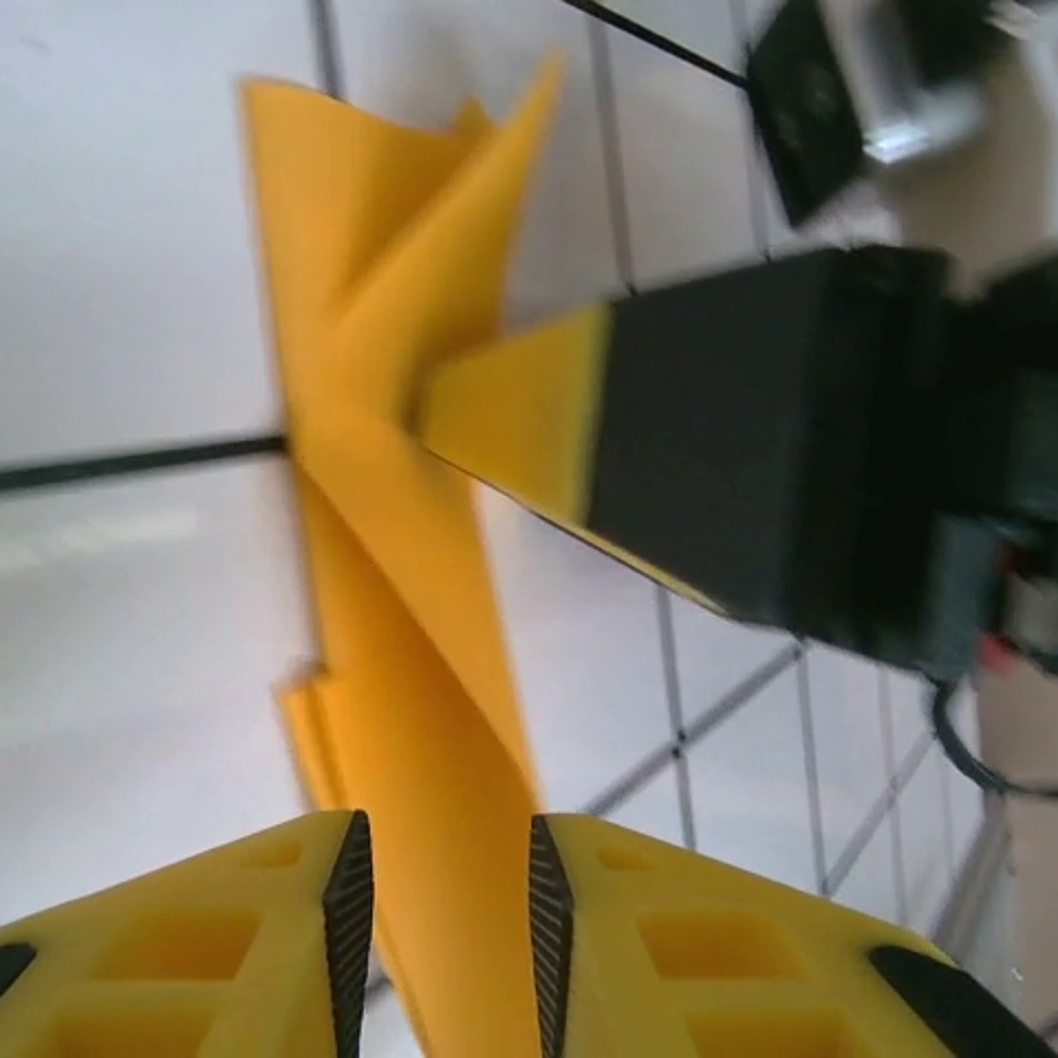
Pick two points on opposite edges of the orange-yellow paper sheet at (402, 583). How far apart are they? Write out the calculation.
Physical size ≈ 16.3 cm
Opposite edges: (402, 128), (402, 995)
Apparent size = 995 − 128 = 867 px
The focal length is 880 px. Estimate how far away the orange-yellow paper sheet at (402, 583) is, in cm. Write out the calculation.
Depth = focal length × physical size ÷ apparent size = 880 × 16.3 ÷ 867 = 16.5 cm
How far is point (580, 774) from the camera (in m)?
0.211
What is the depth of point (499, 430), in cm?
14.7
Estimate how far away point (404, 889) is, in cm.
16.1
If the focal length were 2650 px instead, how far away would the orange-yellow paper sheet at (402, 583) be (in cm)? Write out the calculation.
Depth = focal length × physical size ÷ apparent size = 2650 × 16.3 ÷ 867 = 49.8 cm
